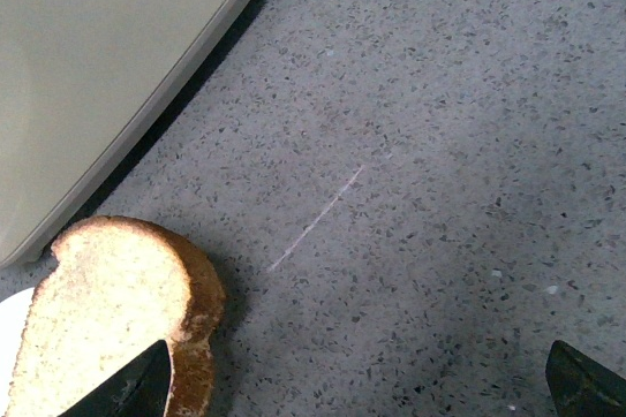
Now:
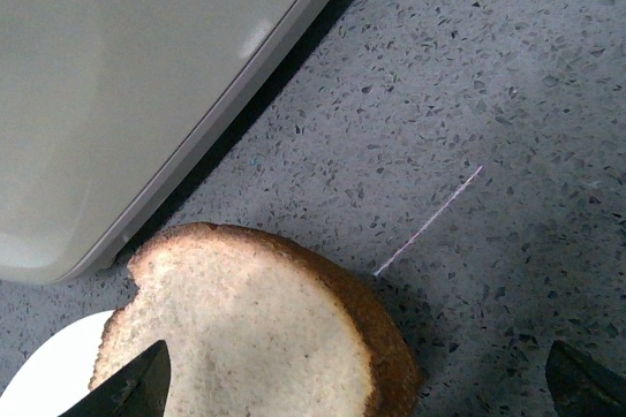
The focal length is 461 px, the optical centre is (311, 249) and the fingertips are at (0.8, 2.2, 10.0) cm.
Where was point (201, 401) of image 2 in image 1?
[99, 328]
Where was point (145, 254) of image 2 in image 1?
[64, 238]
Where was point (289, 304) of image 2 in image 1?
[152, 259]
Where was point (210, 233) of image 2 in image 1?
[107, 222]
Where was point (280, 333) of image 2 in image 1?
[147, 277]
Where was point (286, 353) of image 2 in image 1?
[150, 288]
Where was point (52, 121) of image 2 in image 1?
out of view
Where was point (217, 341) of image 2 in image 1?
[110, 289]
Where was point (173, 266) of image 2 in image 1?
[83, 245]
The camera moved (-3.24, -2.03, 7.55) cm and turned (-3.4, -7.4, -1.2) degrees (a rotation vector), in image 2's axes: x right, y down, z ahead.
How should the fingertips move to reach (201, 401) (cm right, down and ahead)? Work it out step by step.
In image 1: (99, 328)
Lens distortion: small
With the camera's turn undone = (99, 328) rotated by (3.4, 7.4, 1.2) degrees = (168, 293)
Shift in y = 293 − 401 = -108 px
Pixels from centre = 293 − 249 = 44 px
Depth = (focal length × move down − pixels from centre × move ahead) ÷ shift = (461 × (-2.03) − 44 × 7.55) ÷ (-108) = (-935.83 − 332.2) ÷ (-108) = -1268.03 ÷ (-108) = 11.7 cm
Right of the camera = (x − centre x) × depth ÷ focal length = (201 − 311) × 11.7 ÷ 461 = -2.8 cm
Down from the camera = (y − centre y) × depth ÷ focal length = (401 − 249) × 11.7 ÷ 461 = 3.9 cm
Offset = (right, down, depth) − fingertips = (-2.8, 3.9, 11.7) − (0.8, 2.2, 10.0) = (-3.6, 1.7, 1.7) cm
Would closing now pinch that exact spot? no
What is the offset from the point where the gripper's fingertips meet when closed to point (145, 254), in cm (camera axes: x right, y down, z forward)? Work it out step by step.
In image 1: (64, 238)
Lens distortion: small
With the camera's turn undone = (64, 238) rotated by (3.4, 7.4, 1.2) degrees = (136, 208)
Shift in y = 208 − 254 = -46 px
Pixels from centre = 208 − 249 = -41 px
Depth = (focal length × move down − pixels from centre × move ahead) ÷ shift = (461 × (-2.03) − (-41) × 7.55) ÷ (-46) = (-935.83 − (-309.55)) ÷ (-46) = -626.28 ÷ (-46) = 13.6 cm
Right of the camera = (x − centre x) × depth ÷ focal length = (145 − 311) × 13.6 ÷ 461 = -4.9 cm
Down from the camera = (y − centre y) × depth ÷ focal length = (254 − 249) × 13.6 ÷ 461 = 0.1 cm
Offset = (right, down, depth) − fingertips = (-4.9, 0.1, 13.6) − (0.8, 2.2, 10.0) = (-5.7, -2.1, 3.6) cm
Would closing now pinch that exact spot? no
